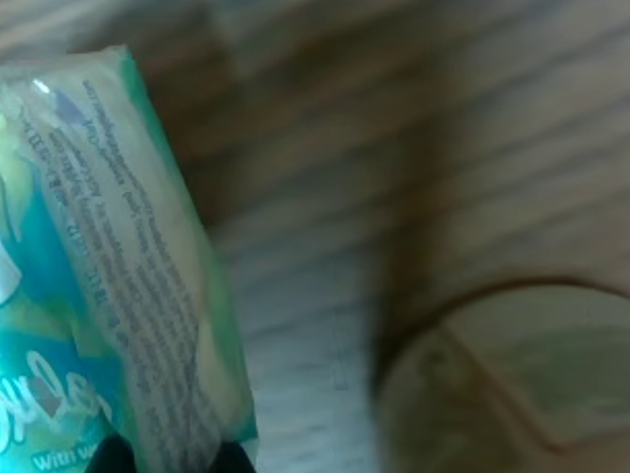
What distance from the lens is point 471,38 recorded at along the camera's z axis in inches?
5.09

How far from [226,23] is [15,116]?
0.058 m

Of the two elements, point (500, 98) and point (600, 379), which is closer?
point (600, 379)

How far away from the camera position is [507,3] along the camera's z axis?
128 millimetres

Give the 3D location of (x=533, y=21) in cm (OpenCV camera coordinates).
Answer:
(3.9, -3.9, 12.9)

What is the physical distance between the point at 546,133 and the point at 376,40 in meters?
0.037

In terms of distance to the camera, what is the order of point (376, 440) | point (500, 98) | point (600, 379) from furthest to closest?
1. point (376, 440)
2. point (500, 98)
3. point (600, 379)

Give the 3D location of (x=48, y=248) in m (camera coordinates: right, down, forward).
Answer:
(-0.033, 0.002, 0.079)

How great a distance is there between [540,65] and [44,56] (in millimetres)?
94

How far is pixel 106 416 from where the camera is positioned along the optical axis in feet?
0.270

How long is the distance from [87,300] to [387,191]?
0.243 feet

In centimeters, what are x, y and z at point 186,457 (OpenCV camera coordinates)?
(-1.6, 2.8, 8.4)

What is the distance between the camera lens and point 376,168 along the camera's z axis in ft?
0.448

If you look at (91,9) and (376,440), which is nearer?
(91,9)

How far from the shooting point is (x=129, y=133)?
0.291ft

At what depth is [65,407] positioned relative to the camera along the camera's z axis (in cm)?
8.7

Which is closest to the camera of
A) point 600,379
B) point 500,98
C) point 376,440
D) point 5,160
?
point 5,160

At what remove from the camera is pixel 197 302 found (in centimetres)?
9.1

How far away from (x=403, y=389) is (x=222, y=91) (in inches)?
2.75

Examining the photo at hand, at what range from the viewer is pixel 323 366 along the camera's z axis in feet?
0.494

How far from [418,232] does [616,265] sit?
0.129 ft

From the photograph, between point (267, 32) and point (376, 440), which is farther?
point (376, 440)

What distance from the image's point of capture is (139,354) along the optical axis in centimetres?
8.1
